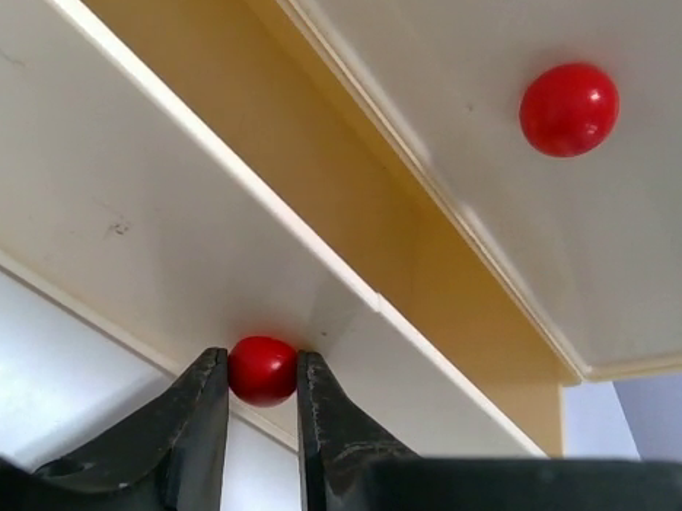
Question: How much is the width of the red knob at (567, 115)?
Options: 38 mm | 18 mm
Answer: 18 mm

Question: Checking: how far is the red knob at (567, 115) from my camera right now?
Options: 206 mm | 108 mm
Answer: 108 mm

